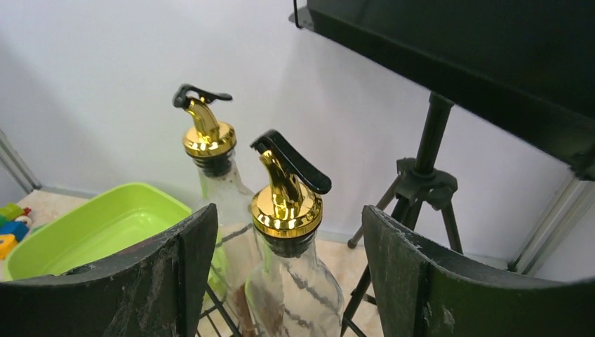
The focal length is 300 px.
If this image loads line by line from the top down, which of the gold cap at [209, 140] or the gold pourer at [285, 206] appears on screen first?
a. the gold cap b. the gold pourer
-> a
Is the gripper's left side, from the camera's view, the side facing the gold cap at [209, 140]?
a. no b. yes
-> b
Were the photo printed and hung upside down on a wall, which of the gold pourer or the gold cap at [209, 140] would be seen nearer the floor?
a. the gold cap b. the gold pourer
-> a
